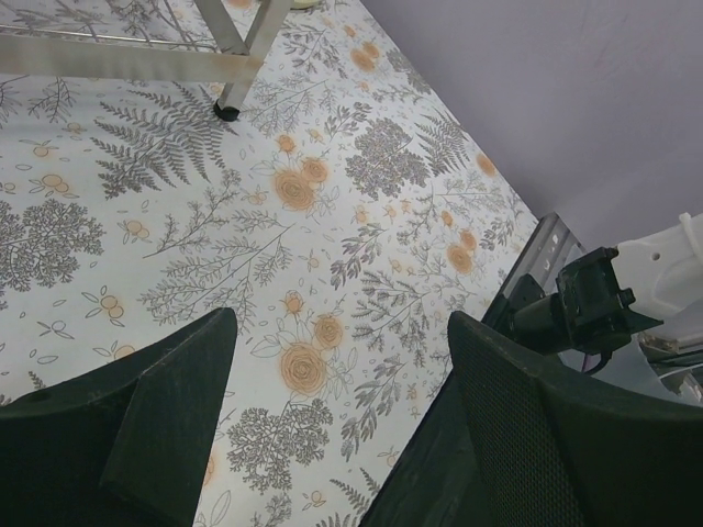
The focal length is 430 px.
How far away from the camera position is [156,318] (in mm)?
292

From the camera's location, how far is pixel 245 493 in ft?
0.903

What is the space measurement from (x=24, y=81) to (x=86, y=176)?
86 millimetres

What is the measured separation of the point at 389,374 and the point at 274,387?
112 millimetres

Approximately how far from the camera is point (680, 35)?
1.672 ft

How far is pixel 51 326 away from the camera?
25.6cm

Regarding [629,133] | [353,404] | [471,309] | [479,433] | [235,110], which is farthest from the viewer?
[629,133]

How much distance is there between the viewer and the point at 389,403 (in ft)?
1.206

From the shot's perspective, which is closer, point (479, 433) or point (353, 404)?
point (479, 433)

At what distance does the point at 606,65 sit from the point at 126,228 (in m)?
0.613

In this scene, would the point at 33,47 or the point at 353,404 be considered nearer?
the point at 33,47

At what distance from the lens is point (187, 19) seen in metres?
0.435

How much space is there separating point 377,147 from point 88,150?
31.1 cm

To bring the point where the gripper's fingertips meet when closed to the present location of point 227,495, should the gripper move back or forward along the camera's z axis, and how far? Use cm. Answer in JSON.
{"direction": "forward", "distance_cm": 12.0}

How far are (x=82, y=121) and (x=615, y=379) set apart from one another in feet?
2.248

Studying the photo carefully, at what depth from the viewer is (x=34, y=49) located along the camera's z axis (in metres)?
0.250

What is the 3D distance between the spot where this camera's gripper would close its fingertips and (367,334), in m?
0.242

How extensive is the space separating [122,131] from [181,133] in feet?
0.157

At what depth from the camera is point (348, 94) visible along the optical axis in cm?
53.3

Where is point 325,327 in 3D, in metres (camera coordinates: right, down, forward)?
(-0.015, 0.051, 0.365)

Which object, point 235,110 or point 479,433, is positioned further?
point 235,110

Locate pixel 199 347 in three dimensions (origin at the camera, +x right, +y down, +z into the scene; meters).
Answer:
(-0.038, 0.021, 0.115)

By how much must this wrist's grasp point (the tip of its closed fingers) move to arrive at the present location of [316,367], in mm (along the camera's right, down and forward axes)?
(-19, 62, 195)

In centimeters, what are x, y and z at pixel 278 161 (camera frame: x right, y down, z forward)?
(-6.2, -10.2, 41.8)

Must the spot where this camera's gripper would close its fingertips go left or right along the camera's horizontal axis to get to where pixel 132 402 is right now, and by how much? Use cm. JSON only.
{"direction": "left", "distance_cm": 3.8}

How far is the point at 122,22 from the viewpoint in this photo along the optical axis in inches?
15.17

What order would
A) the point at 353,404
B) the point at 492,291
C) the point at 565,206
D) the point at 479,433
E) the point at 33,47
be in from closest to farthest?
the point at 479,433, the point at 33,47, the point at 353,404, the point at 492,291, the point at 565,206
